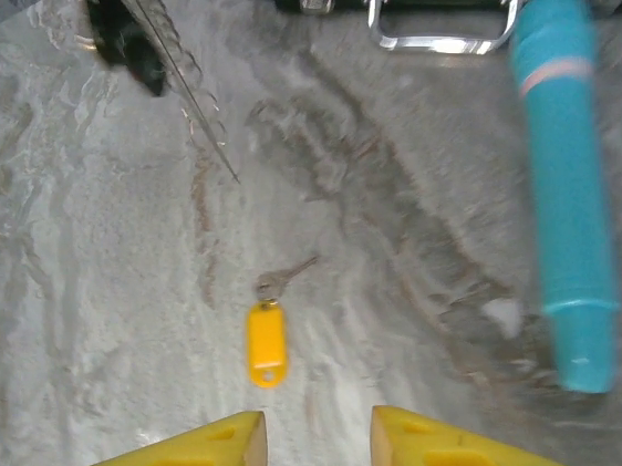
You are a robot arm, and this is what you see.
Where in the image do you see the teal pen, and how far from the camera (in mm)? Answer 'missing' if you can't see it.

[562, 199], 215mm

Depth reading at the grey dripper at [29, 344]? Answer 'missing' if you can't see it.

missing

